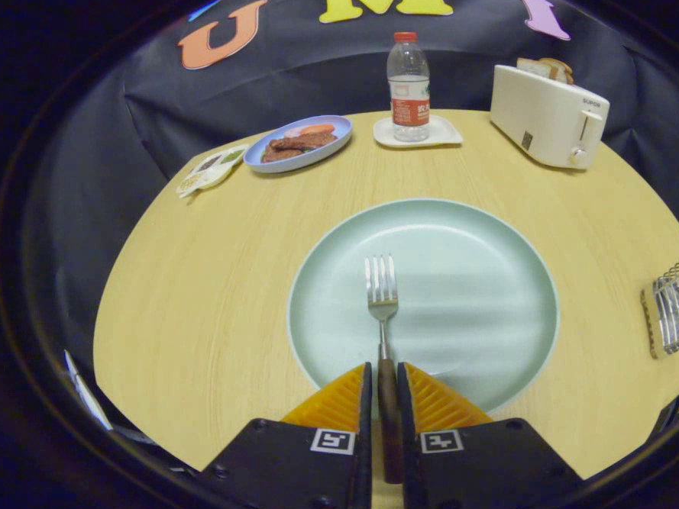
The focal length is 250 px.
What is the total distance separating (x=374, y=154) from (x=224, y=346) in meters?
0.361

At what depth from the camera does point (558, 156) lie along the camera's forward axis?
0.724ft

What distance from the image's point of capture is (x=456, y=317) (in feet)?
0.554

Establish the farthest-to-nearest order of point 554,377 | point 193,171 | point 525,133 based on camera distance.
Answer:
1. point 193,171
2. point 525,133
3. point 554,377

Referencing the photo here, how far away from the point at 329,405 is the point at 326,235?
0.528 ft

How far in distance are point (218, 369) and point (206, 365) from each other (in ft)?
0.058

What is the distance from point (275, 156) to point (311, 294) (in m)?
0.311

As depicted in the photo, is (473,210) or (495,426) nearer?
(495,426)

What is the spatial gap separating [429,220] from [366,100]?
559 millimetres

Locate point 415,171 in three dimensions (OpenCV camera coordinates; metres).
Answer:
(0.100, -0.132, 0.308)

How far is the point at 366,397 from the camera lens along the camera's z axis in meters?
0.100

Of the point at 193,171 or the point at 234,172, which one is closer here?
the point at 234,172

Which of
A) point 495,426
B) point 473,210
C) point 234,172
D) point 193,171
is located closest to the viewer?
point 495,426

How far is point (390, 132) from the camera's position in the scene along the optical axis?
390mm

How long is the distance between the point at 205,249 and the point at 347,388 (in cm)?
29.2

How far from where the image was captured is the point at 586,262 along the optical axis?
0.158 meters

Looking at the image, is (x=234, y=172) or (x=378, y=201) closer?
(x=378, y=201)

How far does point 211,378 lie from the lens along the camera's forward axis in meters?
0.186

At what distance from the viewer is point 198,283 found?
0.272m

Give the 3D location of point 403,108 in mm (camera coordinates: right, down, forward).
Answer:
(84, -258, 304)

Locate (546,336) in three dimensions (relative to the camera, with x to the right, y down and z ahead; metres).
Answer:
(0.147, 0.070, 0.122)

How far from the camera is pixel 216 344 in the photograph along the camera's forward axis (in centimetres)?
21.0

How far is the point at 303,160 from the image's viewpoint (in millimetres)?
353
